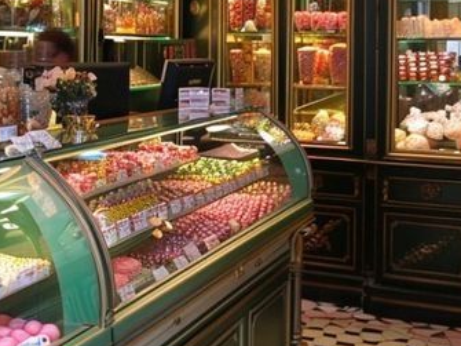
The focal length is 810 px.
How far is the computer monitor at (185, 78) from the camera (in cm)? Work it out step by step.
Opposite edges: (160, 84), (212, 84)
Physical size ≈ 27.5 cm
Size in pixels = 212 − 160 = 52 px
Depth = focal length × physical size ÷ size in pixels = 810 × 27.5 ÷ 52 = 428.4 cm
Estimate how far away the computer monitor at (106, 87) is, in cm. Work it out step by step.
Opposite edges: (104, 62), (104, 121)
Physical size ≈ 26.9 cm
Size in pixels = 121 − 62 = 59 px
Depth = focal length × physical size ÷ size in pixels = 810 × 26.9 ÷ 59 = 369.3 cm
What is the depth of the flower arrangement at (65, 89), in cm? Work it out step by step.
Opposite edges: (35, 90), (96, 90)
Physical size ≈ 23.8 cm
Size in pixels = 96 − 35 = 61 px
Depth = focal length × physical size ÷ size in pixels = 810 × 23.8 ÷ 61 = 316.0 cm
